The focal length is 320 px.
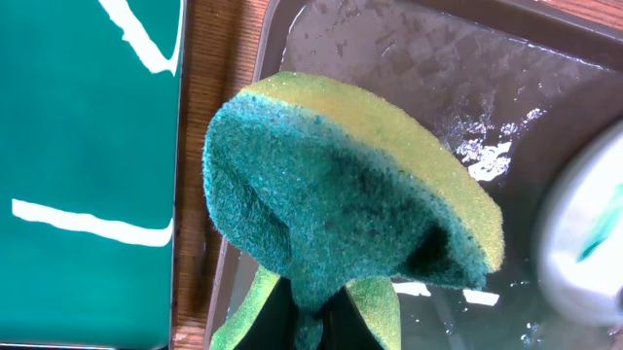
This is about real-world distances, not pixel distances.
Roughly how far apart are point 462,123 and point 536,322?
0.198 metres

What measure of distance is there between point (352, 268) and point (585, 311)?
0.311m

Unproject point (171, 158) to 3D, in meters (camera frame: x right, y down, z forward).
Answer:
(-0.082, -0.010, 0.185)

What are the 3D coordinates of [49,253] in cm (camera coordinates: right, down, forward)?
(-16.7, 4.9, 19.9)

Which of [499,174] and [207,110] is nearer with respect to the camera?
[207,110]

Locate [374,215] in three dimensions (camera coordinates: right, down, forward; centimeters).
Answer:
(1.4, 0.9, 7.0)

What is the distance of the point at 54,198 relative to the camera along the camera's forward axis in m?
0.187

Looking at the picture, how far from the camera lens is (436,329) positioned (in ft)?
0.845

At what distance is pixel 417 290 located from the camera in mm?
240

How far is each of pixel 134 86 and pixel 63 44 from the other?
0.122 ft

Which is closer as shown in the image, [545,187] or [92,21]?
[92,21]

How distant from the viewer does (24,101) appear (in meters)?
0.167

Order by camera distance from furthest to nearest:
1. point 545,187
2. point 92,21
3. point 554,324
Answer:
point 554,324 → point 545,187 → point 92,21

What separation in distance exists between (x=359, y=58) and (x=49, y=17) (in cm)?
15.8

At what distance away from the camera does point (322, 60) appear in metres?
0.175

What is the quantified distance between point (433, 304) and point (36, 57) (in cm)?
30.0

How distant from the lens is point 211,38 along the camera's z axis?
16.7cm

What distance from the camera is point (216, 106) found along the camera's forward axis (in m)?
0.179

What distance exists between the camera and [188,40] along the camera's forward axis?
166 millimetres

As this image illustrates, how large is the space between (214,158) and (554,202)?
24.7 centimetres

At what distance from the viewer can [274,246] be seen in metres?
0.080

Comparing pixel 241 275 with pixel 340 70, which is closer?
pixel 340 70

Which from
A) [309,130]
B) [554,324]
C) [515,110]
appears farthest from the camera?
[554,324]
